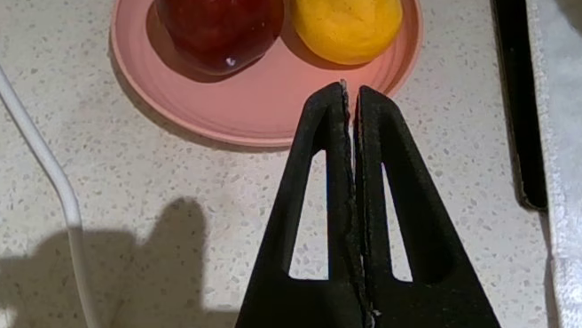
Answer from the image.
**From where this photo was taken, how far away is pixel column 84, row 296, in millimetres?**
It's 284mm away.

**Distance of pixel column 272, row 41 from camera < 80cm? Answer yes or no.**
yes

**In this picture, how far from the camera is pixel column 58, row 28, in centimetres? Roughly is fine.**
Approximately 37cm.

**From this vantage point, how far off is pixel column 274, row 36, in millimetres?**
It's roughly 342mm from the lens.

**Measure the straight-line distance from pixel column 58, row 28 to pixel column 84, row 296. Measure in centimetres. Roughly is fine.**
My estimate is 18cm.

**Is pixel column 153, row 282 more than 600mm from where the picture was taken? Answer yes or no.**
no

